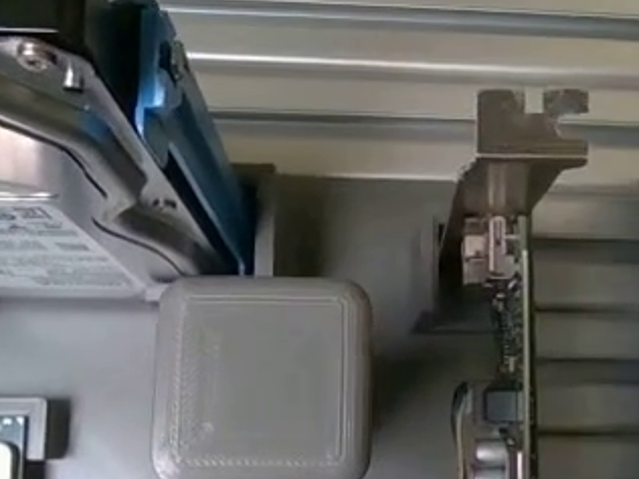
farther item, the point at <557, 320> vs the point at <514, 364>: the point at <557, 320>
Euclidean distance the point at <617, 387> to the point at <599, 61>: 0.112 m
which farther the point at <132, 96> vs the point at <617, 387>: the point at <617, 387>
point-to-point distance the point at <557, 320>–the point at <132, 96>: 0.167 m
